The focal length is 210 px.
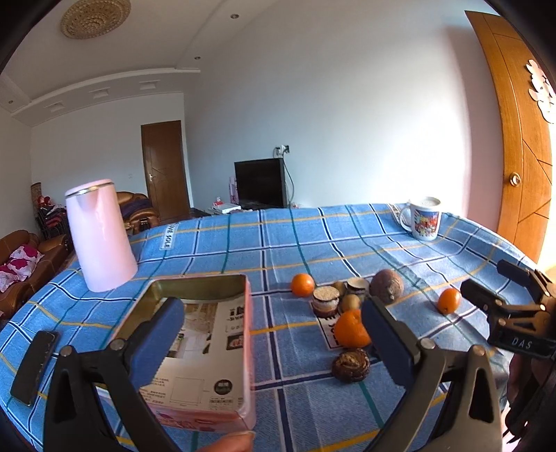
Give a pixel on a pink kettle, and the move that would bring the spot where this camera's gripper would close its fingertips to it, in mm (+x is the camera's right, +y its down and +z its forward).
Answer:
(99,236), offset (-330, -37, 178)

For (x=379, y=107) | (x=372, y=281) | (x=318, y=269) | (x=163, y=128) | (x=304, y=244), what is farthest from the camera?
(x=163, y=128)

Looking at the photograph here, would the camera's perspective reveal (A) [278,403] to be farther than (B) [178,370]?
No

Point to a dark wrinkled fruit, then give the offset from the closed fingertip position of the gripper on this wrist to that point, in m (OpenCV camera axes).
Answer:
(350, 360), offset (0.073, 0.078, 0.032)

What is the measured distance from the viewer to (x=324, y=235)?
48.9 centimetres

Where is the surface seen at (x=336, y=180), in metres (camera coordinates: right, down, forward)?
(0.475, -0.427, 1.486)

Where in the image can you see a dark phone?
(34,365)

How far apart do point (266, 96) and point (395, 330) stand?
221.1 centimetres

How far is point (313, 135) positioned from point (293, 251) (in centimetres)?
138.1

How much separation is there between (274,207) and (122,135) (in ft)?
11.79

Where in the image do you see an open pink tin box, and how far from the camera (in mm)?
[205,351], 210 mm

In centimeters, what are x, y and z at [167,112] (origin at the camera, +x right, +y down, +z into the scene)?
(-219.0, -262.3, 348.8)

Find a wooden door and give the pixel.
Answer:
[517, 149]

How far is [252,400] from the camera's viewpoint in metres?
0.13

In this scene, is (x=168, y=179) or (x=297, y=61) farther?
(x=168, y=179)

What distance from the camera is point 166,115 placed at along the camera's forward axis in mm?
3494

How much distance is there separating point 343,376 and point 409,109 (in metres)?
1.35

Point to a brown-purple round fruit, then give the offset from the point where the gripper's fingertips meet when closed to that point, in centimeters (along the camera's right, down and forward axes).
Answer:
[386, 285], offset (14.9, 2.7, 11.1)

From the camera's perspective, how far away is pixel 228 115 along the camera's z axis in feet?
7.85

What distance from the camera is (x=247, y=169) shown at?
204.5 cm

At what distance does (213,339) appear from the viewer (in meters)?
0.23

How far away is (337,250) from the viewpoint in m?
0.44

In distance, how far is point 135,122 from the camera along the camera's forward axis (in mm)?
3114
